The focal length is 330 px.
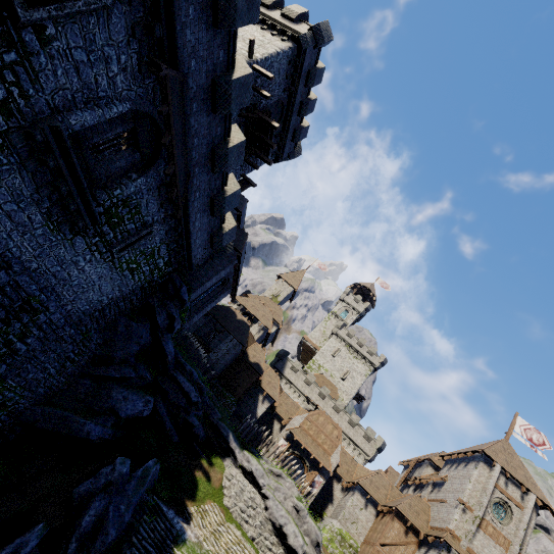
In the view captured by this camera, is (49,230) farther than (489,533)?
No

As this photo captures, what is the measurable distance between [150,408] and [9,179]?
15.5 m

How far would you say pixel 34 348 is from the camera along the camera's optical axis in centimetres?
1405

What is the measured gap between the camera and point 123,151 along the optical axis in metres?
12.7

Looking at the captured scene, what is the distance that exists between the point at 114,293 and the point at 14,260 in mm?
5946

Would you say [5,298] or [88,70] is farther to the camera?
[5,298]

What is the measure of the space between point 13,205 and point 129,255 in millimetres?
6051

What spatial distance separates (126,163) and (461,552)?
37219 millimetres

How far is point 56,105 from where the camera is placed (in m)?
9.19

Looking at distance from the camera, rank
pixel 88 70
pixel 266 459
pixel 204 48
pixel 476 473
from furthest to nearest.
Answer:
pixel 476 473 > pixel 266 459 > pixel 204 48 > pixel 88 70

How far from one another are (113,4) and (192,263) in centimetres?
1329

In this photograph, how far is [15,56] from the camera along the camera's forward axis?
7.81 metres

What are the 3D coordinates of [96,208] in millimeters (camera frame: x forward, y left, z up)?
(12265, 6985, 2627)

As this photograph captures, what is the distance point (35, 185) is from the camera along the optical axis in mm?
10108

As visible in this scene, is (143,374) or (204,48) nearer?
(204,48)

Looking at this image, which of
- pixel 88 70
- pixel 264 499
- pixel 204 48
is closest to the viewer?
pixel 88 70

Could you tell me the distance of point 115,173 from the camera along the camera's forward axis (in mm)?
12698

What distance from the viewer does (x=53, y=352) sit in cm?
1529

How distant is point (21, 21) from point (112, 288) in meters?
11.4

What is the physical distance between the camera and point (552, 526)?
265 feet

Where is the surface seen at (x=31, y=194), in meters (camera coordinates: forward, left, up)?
(10.19, 7.97, 2.67)

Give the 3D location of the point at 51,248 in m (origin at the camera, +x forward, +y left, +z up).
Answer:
(12.05, 8.65, 1.09)

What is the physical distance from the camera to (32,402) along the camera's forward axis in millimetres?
15633
